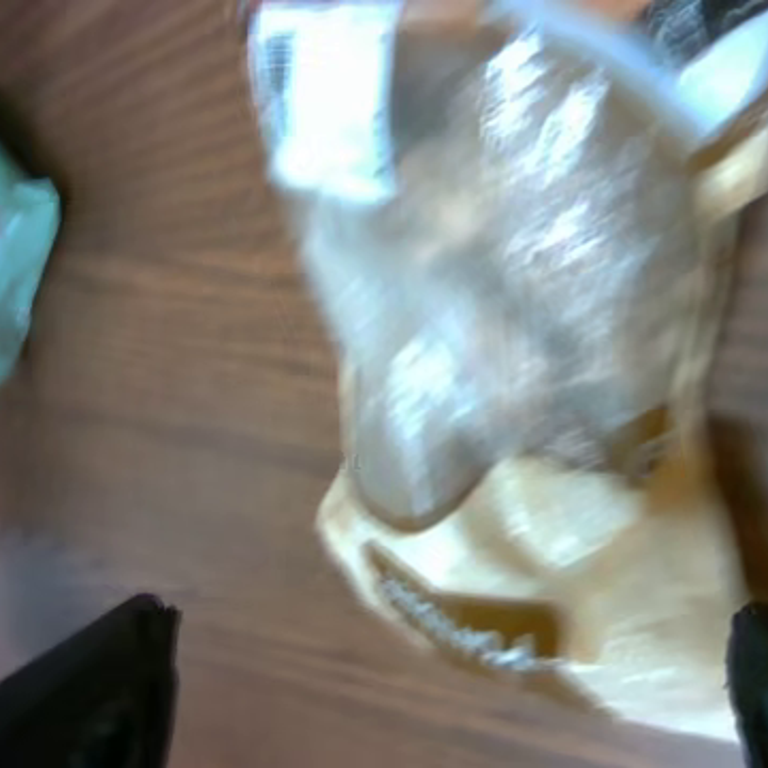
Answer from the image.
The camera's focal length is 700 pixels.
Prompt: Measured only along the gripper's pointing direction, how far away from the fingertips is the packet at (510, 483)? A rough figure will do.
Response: 3 in.

